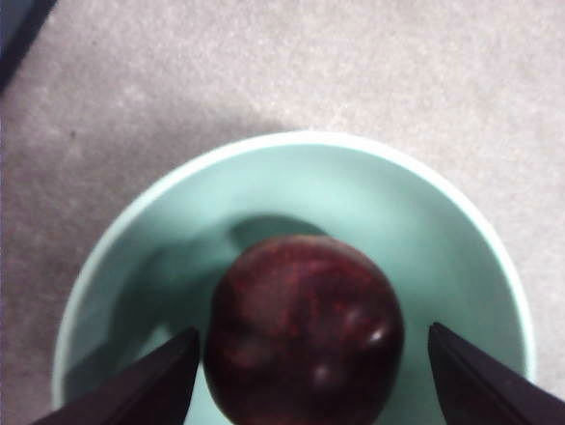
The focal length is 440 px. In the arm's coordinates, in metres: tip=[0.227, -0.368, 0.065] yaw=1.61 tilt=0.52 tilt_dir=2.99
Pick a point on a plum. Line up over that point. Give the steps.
Plum: at (304, 358)
Where the gripper would land: (319, 337)
Offset right in the image ≈ -0.006 m
Offset up in the image ≈ -0.003 m
Image right, in the arm's axes = (cos(yaw), sin(yaw)) = (cos(1.61), sin(1.61)) = (-0.039, 0.999)
Image up, in the arm's axes = (-sin(yaw), cos(yaw)) = (-0.999, -0.039)
Move = offset right × image right + offset up × image up = -0.006 × (-0.039, 0.999) + (-0.003) × (-0.999, -0.039) = (0.003, -0.006) m
Goal = tip + move = (0.227, -0.368) + (0.003, -0.006) = (0.230, -0.374) m
Distance to move = √(0.003² + (-0.006)²) = 0.007 m
Lined up before moving (within 0.02 m)? 0.007 < 0.02, so yes
